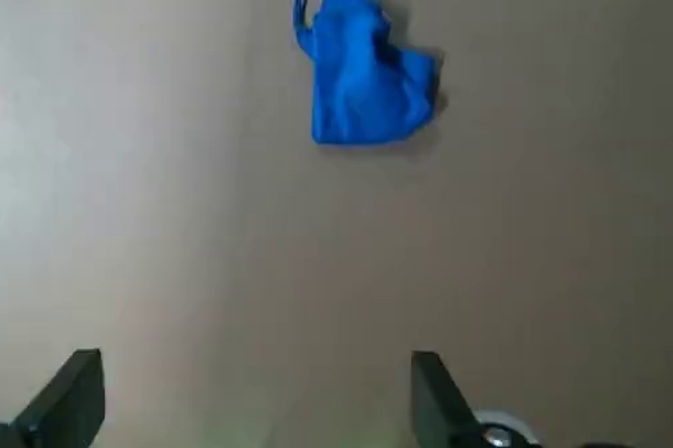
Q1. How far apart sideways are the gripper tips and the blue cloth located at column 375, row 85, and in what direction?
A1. 8.9 cm to the right

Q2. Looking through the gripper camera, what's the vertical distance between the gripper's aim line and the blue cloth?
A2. 9.9 cm up

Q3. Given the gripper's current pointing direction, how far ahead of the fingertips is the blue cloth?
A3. 35.5 cm

